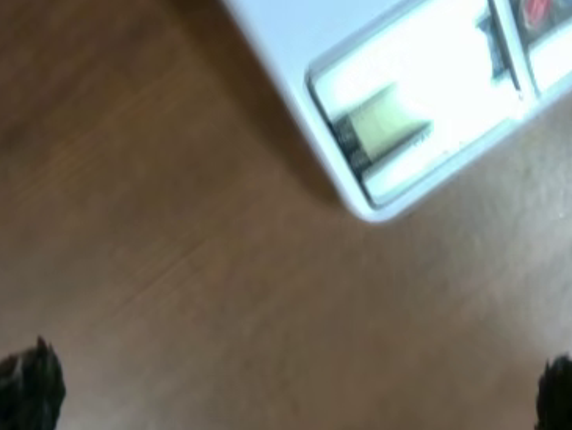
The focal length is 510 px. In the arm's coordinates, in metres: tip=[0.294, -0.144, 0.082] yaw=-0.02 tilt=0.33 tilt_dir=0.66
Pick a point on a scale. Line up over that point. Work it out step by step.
Scale: at (428, 25)
Spot straight below the gripper: (240, 232)
Offset right in the image ≈ 0.058 m
Offset up in the image ≈ 0.070 m
Image right, in the arm's axes = (cos(yaw), sin(yaw)) = (cos(-0.02), sin(-0.02)) = (1.000, -0.020)
Image up, in the arm's axes = (-sin(yaw), cos(yaw)) = (0.020, 1.000)
Move = offset right × image right + offset up × image up = 0.058 × (1.000, -0.020) + 0.070 × (0.020, 1.000) = (0.059, 0.069) m
Target = tip + move = (0.294, -0.144) + (0.059, 0.069) = (0.353, -0.075) m
Distance to move = √(0.059² + 0.069²) = 0.091 m
Lined up before moving (within 0.02 m)? 0.091 ≥ 0.02, so no
